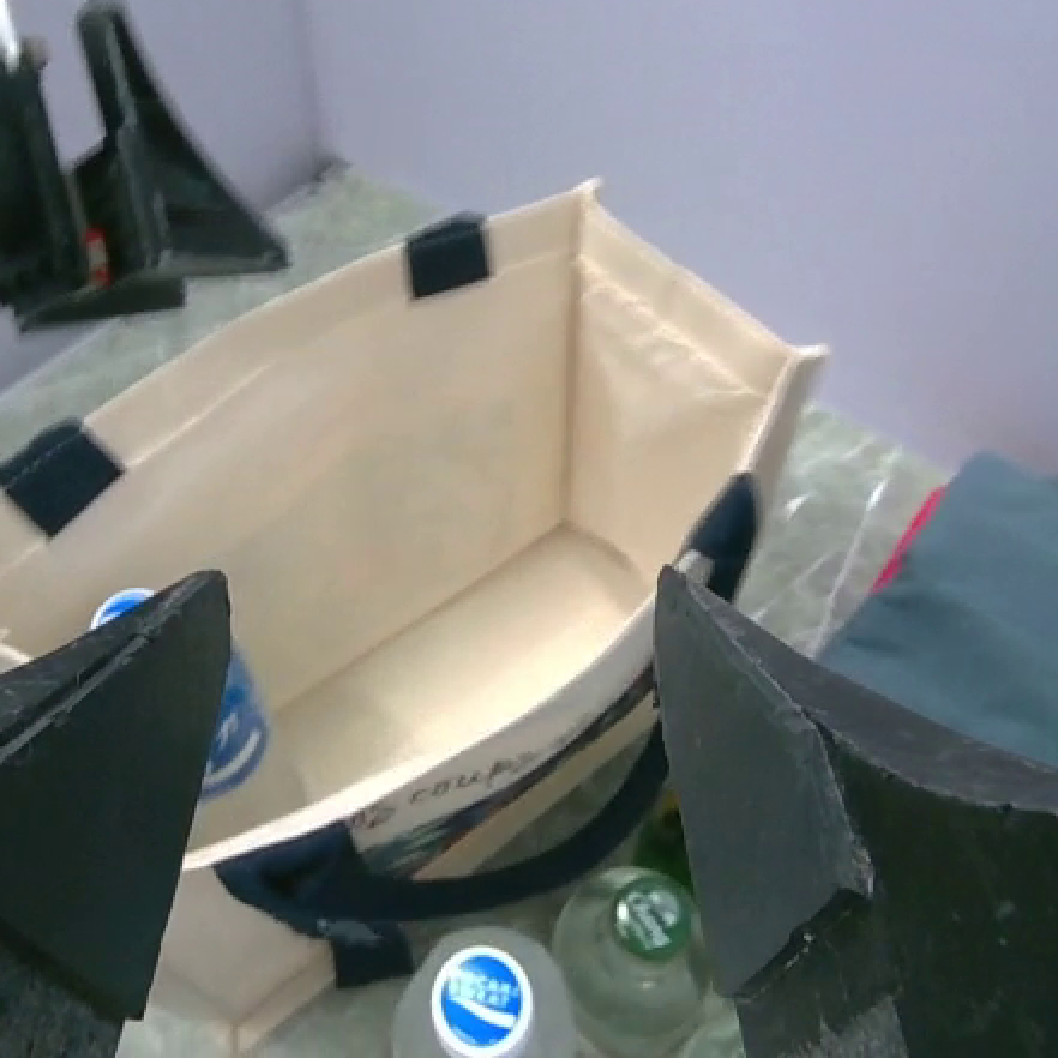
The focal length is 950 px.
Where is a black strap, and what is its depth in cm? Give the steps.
Position in the image: (63, 469)
Opposite edges: (20, 507), (91, 439)
Apparent span = sqrt((91 - 20)**2 + (507 - 439)**2) = 98 px
Actual span ~ 3.5 cm
Depth = focal length * actual span / apparent span = 950 * 3.5 / 98 = 33.9 cm
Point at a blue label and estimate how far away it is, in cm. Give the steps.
Position in the image: (481, 987)
Opposite edges: (435, 1001), (529, 1001)
Apparent span = 529 - 435 = 94 px
Actual span ~ 2.7 cm
Depth = focal length * actual span / apparent span = 950 * 2.7 / 94 = 27.3 cm
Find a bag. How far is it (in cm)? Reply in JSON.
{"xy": [442, 459], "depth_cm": 49.7}
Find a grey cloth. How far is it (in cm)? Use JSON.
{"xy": [1040, 608], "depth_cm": 50.4}
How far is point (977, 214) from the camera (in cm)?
52.8
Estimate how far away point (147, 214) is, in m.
0.35
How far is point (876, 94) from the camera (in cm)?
52.8
